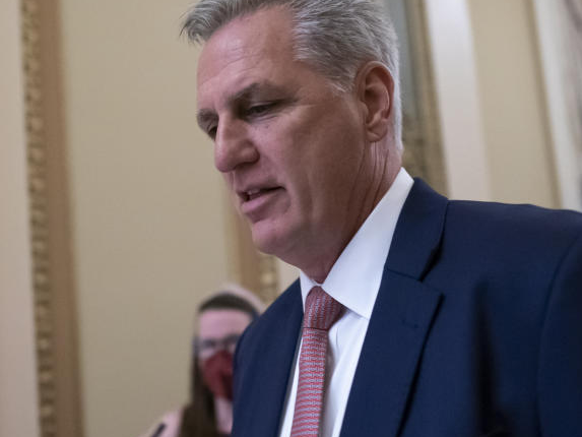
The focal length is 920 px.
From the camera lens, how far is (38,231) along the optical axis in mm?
3157

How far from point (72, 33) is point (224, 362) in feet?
4.44

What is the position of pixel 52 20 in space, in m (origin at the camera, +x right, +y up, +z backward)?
(-0.89, 0.73, -3.39)

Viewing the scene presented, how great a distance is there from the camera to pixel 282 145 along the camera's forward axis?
1.33 metres

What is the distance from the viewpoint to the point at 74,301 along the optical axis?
3.21 metres

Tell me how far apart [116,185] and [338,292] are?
84.8 inches

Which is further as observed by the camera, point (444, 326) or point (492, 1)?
point (492, 1)

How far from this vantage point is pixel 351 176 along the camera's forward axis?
137 cm

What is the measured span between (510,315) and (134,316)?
7.69ft

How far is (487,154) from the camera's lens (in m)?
4.22

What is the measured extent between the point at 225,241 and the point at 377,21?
7.00ft

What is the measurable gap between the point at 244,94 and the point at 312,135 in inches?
4.6

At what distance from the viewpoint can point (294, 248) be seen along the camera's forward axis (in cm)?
137

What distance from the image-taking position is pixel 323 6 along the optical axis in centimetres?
139

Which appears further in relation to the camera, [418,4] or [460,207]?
[418,4]

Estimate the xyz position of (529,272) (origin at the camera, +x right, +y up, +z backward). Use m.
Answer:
(0.29, -0.07, -1.11)

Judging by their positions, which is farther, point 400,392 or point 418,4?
point 418,4

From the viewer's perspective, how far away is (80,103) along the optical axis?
337 cm

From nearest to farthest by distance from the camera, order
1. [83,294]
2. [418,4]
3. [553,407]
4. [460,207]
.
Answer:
[553,407], [460,207], [83,294], [418,4]

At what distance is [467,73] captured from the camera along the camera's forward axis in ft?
13.5

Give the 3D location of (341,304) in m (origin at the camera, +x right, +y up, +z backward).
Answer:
(0.08, -0.13, -1.37)

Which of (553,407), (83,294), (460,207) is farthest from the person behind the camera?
(83,294)

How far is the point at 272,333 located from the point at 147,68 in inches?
83.7
